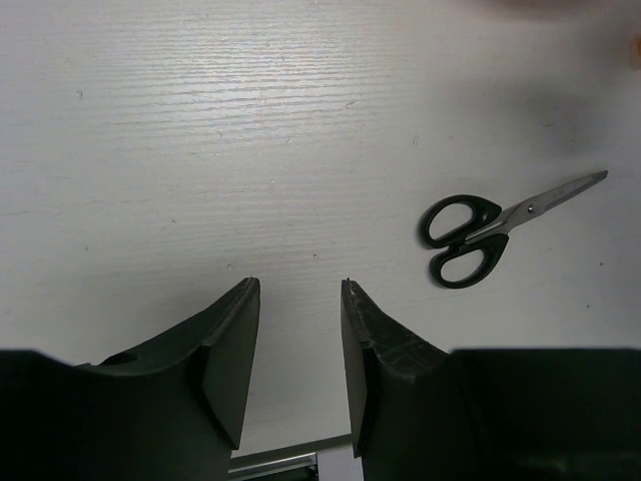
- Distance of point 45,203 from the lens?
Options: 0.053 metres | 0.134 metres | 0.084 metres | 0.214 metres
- 0.214 metres
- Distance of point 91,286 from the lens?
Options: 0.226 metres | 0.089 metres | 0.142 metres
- 0.226 metres
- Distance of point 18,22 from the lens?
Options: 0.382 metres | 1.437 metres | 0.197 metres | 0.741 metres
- 0.197 metres
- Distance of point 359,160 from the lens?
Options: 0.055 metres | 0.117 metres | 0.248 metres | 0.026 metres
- 0.248 metres
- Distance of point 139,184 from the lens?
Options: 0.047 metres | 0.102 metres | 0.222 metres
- 0.222 metres
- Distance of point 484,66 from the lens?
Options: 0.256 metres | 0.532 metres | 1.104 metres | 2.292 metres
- 0.256 metres
